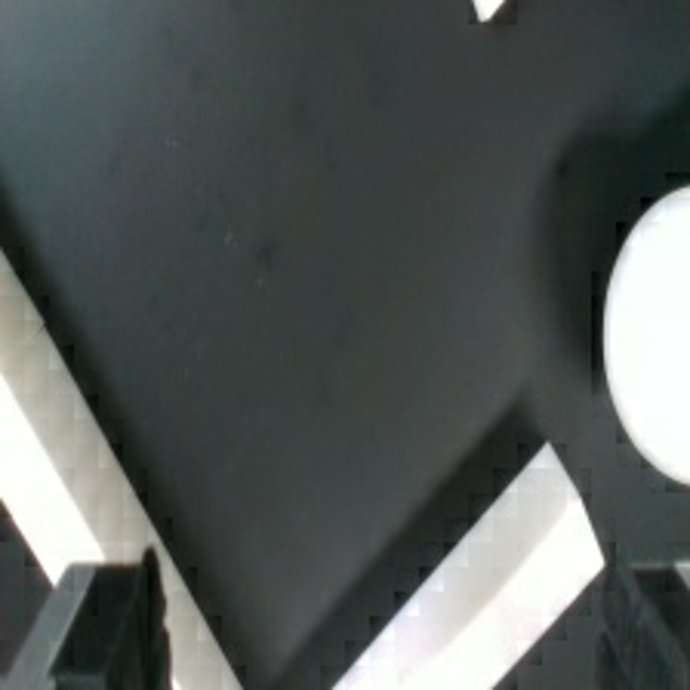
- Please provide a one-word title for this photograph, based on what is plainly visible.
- Blocks
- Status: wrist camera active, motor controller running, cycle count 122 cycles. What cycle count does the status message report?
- 122 cycles
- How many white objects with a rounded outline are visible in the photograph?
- One
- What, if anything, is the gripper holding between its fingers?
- Nothing
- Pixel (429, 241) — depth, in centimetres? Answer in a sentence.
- The distance between the camera and pixel (429, 241) comes out to 19.7 cm.
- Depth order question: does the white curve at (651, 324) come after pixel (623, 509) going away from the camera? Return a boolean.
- False
